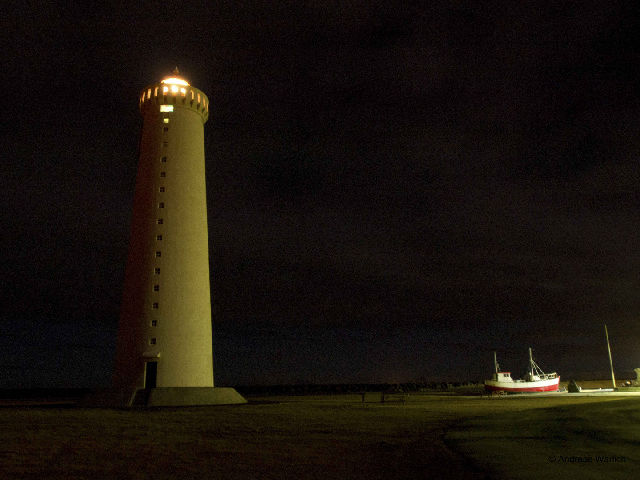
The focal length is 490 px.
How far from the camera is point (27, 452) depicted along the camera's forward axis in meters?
12.2

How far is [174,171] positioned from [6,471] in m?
27.3

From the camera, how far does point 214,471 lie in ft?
32.4

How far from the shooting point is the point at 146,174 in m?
35.2

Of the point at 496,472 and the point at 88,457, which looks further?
the point at 88,457

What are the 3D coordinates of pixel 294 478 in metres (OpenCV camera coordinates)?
(-0.49, 4.46, 9.24)

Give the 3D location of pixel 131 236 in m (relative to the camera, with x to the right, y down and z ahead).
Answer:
(-13.27, -0.27, 34.78)

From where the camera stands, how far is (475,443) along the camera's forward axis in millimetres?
11820

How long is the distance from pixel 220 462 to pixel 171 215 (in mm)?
25595

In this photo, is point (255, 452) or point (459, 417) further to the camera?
point (459, 417)

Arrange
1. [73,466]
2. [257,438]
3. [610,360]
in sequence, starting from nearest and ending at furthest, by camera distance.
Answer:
1. [73,466]
2. [257,438]
3. [610,360]

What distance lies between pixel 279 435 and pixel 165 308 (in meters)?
19.5

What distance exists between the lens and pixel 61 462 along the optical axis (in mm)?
10953

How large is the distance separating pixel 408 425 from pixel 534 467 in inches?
398

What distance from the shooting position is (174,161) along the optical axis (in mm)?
35438

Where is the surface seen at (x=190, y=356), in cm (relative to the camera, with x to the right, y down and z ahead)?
(-857, 769, 3253)

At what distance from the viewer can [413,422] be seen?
19125mm

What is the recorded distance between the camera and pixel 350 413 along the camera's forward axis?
80.5 ft

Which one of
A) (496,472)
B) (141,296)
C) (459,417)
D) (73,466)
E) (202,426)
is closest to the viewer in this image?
(496,472)

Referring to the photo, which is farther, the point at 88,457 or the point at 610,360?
the point at 610,360

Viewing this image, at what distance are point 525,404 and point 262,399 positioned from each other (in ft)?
73.5

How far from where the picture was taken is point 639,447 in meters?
9.34

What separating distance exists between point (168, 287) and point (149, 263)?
83.4 inches
